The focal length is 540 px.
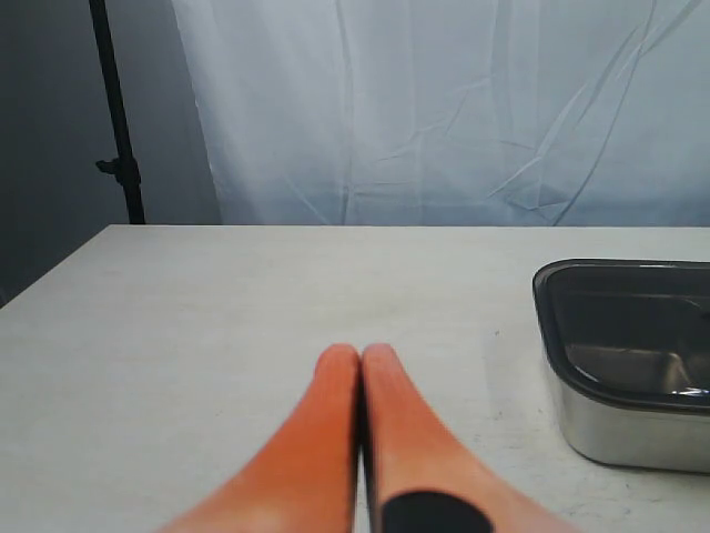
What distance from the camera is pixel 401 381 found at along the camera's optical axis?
0.098 meters

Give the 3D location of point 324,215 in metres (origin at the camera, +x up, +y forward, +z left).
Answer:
(0.040, 0.833, 0.044)

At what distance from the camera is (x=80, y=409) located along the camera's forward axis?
43.4 cm

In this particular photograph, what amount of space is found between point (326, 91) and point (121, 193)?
0.375 m

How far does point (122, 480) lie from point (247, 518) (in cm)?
36.5

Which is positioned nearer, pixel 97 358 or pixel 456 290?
pixel 97 358

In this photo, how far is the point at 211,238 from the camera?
0.723m

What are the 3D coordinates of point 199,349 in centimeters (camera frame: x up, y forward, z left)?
(-9.7, 49.9, 14.0)

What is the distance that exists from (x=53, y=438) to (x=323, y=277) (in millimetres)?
297

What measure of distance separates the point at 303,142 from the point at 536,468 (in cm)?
54.6

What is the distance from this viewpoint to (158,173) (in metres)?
0.836

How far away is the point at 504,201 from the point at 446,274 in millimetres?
233

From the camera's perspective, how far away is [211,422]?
1.357 ft

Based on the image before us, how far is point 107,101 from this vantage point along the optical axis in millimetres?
805

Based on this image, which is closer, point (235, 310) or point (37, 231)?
point (235, 310)

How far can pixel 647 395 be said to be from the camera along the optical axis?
318 mm

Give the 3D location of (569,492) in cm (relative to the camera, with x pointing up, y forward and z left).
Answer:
(-15.6, 34.4, -13.5)

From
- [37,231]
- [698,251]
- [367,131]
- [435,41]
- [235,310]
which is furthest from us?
[37,231]

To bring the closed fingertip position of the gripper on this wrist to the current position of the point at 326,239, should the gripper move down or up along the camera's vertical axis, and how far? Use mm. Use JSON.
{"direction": "up", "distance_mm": 36}

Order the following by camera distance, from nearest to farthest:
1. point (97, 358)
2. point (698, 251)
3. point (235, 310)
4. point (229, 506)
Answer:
1. point (229, 506)
2. point (97, 358)
3. point (235, 310)
4. point (698, 251)

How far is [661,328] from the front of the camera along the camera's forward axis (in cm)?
40.9

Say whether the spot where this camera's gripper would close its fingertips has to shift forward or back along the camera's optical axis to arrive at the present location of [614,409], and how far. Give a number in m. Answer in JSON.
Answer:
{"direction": "forward", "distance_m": 0.205}

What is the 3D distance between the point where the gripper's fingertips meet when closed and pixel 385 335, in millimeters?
389

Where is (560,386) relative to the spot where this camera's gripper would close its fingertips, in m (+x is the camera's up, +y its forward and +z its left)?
(-0.059, 0.226, -0.129)

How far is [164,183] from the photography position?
84.2cm

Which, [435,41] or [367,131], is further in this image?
[367,131]

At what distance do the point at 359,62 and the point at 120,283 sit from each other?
0.405 metres
